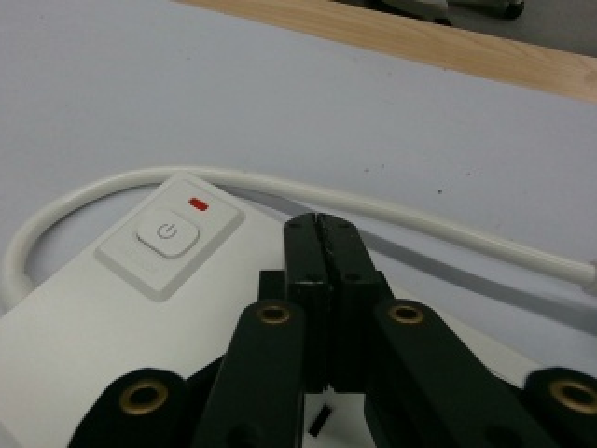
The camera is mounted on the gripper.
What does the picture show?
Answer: A black robot gripper is over a white device with a power button and a red indicator, with a thick white cable lying behind it on a pale surface.
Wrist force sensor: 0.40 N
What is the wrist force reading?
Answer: The wrist force sensor reads 0.40 N.
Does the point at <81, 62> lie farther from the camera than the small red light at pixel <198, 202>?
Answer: Yes.
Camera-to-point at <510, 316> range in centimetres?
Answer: 13.7
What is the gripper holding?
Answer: The gripper isn't holding anything; its fingers are closed together.
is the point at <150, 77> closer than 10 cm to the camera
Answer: No.
